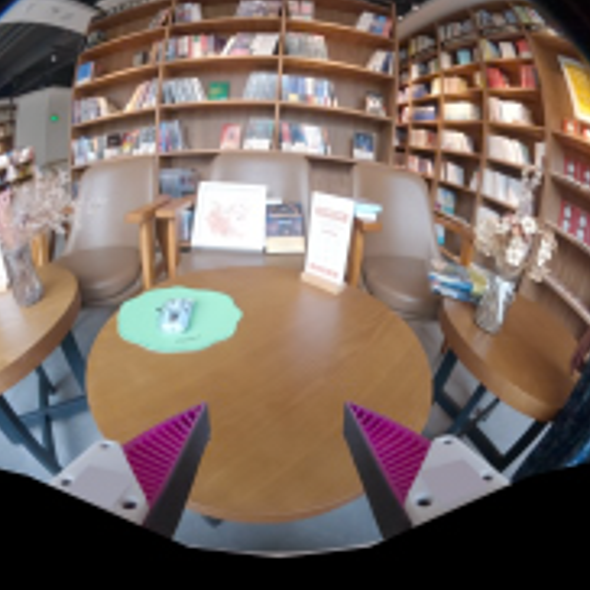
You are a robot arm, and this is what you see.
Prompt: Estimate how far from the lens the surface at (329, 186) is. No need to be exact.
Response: 226 cm

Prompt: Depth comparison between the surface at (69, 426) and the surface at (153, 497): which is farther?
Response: the surface at (69, 426)

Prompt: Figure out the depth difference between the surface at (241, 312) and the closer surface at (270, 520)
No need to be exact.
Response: 32 cm

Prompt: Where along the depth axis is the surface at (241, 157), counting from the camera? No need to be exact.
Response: 116 cm

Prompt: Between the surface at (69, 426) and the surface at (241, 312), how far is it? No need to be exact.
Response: 79 cm

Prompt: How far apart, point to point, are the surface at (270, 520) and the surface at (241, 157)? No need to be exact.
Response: 129 cm

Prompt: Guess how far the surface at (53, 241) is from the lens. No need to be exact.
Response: 108 cm

